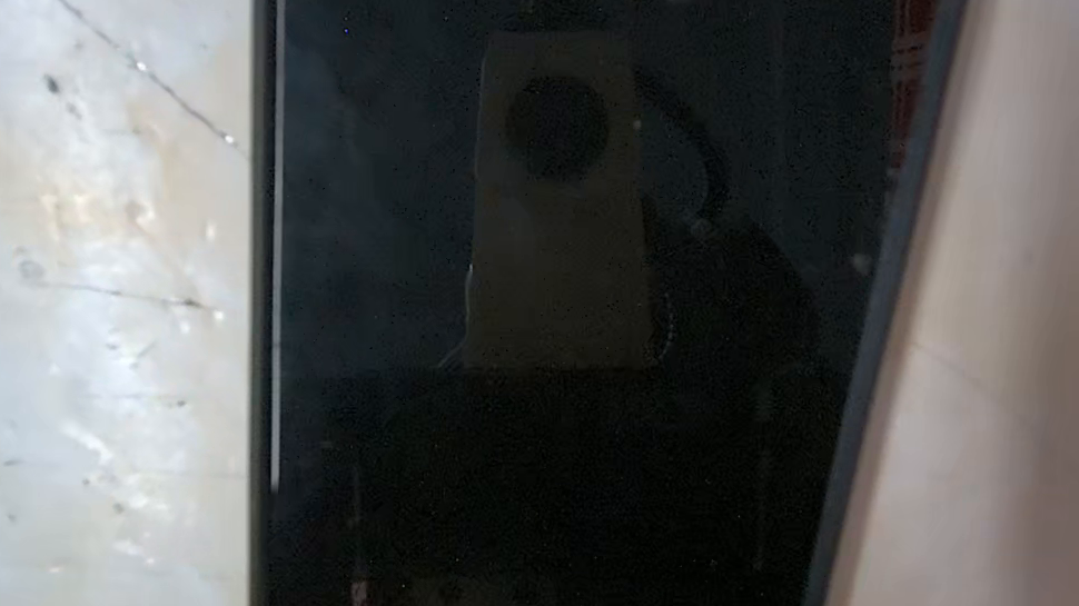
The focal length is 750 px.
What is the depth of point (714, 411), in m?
0.099
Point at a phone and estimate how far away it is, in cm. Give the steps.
Location: (566, 281)
Edge pixels: (255, 329), (868, 404)
Apparent size = sqrt((868 - 255)^2 + (404 - 329)^2) = 618 px
Actual size ≈ 8.1 cm
Distance from the camera = focal length * actual size / apparent size = 750 * 8.1 / 618 = 9.8 cm
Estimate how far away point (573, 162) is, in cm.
9.1
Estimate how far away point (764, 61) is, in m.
0.089
